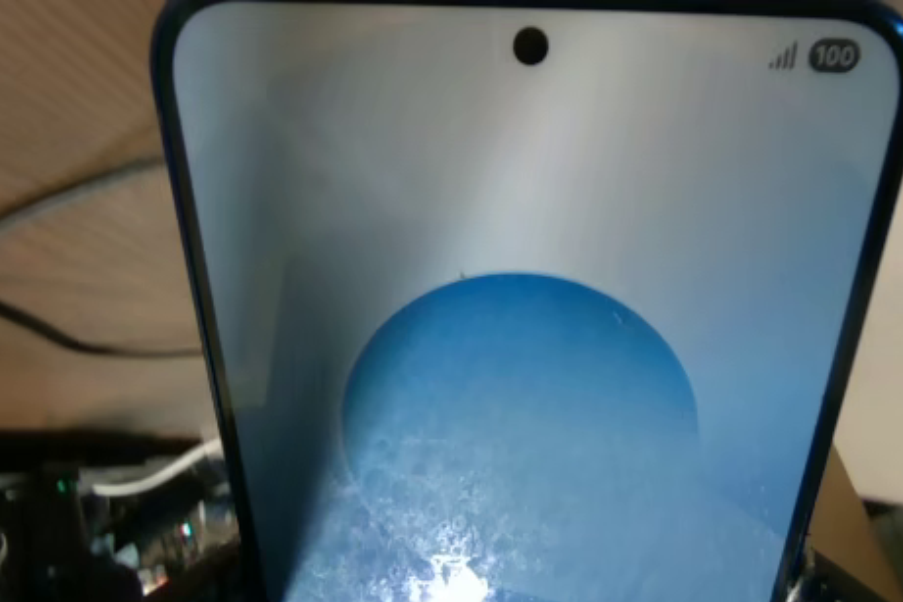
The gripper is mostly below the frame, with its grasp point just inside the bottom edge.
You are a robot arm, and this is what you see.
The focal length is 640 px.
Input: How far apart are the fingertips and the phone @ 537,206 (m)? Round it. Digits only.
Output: 0.06
